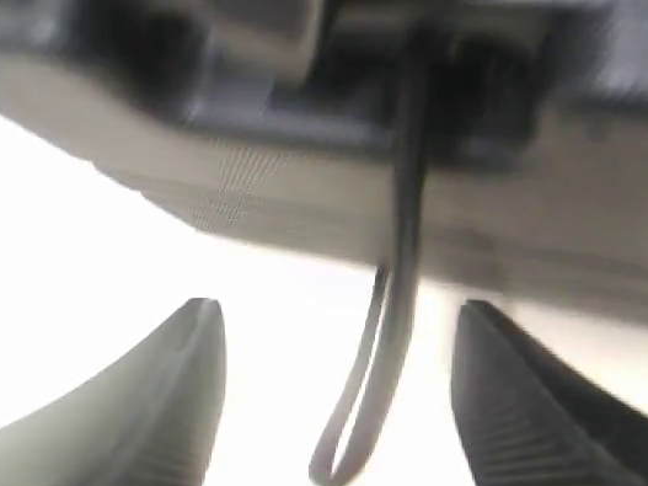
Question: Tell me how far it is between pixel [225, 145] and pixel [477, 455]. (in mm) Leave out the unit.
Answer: 112

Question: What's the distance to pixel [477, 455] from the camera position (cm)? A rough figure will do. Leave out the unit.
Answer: 12

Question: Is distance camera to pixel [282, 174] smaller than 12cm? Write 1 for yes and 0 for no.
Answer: 0

